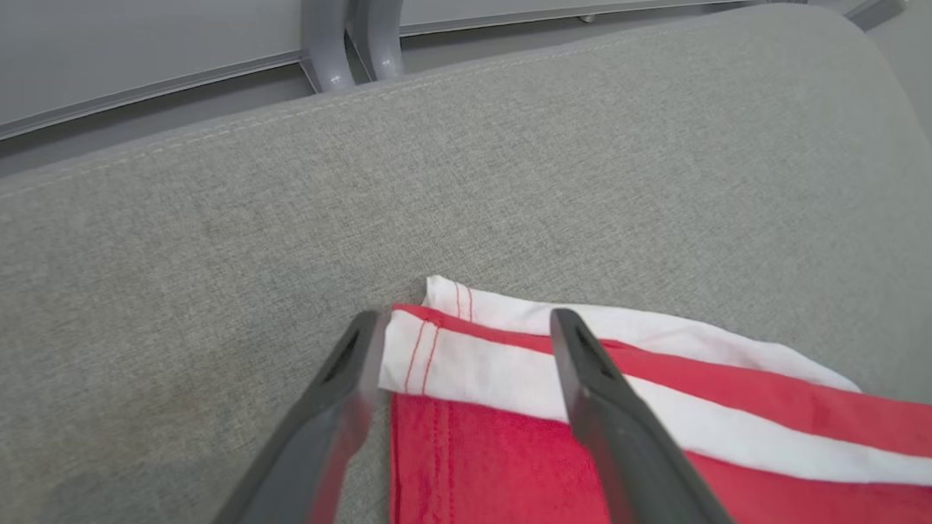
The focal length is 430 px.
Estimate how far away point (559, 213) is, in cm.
22.2
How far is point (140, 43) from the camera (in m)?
0.352
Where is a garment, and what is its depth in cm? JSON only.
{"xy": [492, 468], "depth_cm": 16.5}
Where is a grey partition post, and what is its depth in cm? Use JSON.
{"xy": [333, 0], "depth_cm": 40.0}
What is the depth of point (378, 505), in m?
0.155
